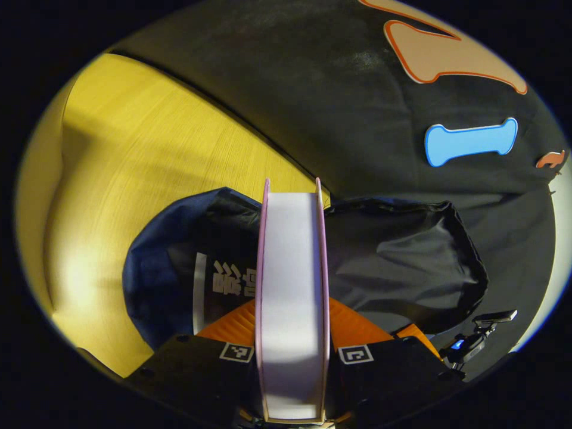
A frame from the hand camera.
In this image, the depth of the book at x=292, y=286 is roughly 10 cm.
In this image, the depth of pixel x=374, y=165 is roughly 43 cm.
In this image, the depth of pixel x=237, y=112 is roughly 32 cm.
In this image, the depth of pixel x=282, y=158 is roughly 48 cm.
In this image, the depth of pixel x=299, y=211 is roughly 12 cm.
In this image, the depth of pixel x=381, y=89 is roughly 21 cm.
